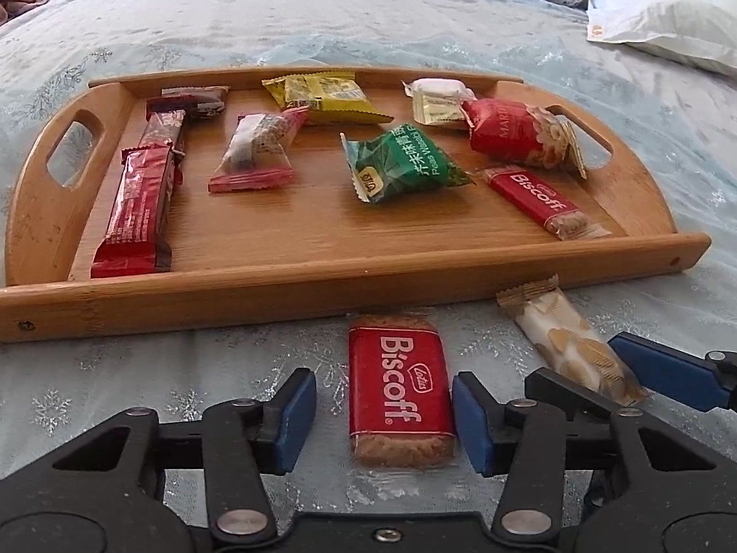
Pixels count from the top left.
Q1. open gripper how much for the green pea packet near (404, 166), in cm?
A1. 5 cm or so.

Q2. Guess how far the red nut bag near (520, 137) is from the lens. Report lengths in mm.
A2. It's roughly 290 mm from the lens.

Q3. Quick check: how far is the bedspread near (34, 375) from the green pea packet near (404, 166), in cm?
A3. My estimate is 20 cm.

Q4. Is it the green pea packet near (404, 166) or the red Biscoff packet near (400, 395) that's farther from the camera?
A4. Probably the green pea packet.

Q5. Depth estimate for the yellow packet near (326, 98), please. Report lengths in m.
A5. Somewhere near 0.33 m.

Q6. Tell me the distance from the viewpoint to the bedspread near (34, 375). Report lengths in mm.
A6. Approximately 147 mm.

